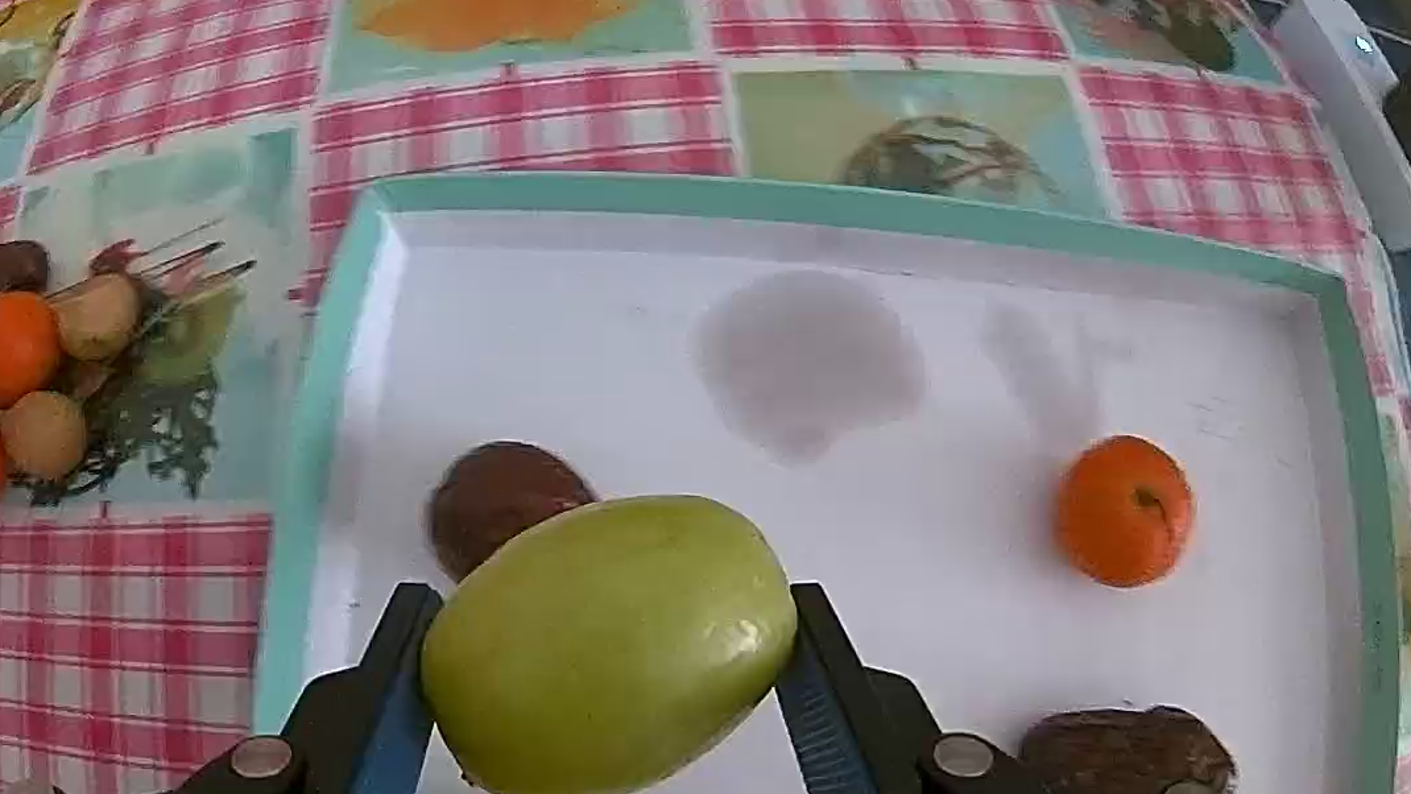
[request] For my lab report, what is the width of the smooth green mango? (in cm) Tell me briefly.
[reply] The smooth green mango is approximately 5.0cm in width.
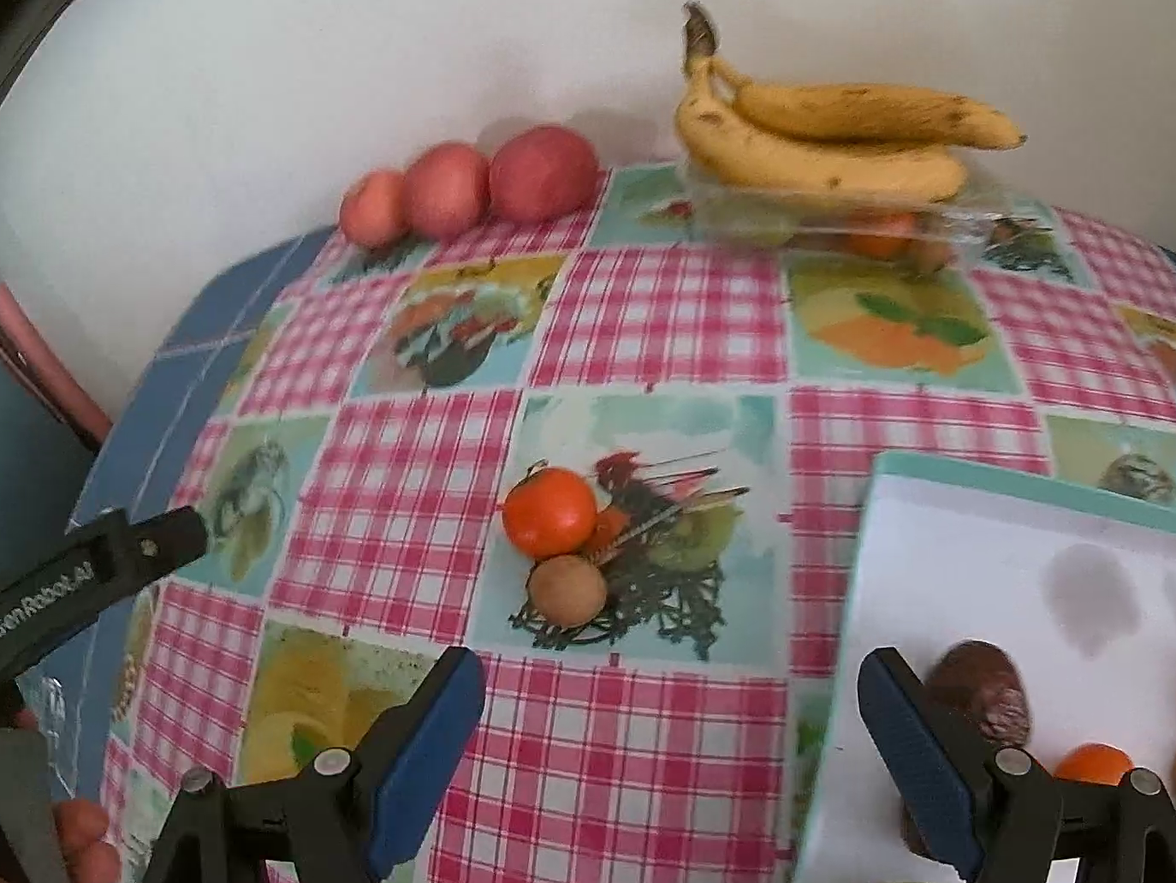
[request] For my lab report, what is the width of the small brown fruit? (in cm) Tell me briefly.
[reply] The small brown fruit is approximately 2.8cm in width.
